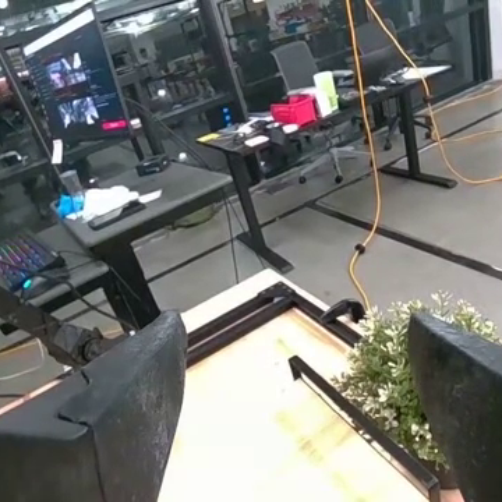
What left-right shift would put the TCP in line with the bushy green plant?
A. 0.098 meters right
B. 0.098 meters left
-> A.
Moving forward 0.6 meters along where it's aimed, does the hand stay short of the bushy green plant?
A. No
B. Yes
-> A.
